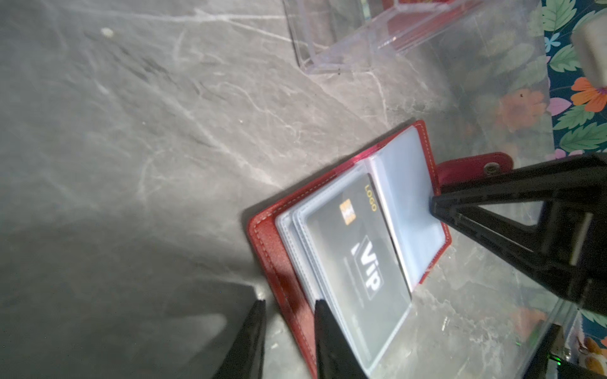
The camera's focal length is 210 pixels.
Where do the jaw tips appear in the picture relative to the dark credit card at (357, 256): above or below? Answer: below
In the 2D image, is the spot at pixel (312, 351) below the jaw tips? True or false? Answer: true
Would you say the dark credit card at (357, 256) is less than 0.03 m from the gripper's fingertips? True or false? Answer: false
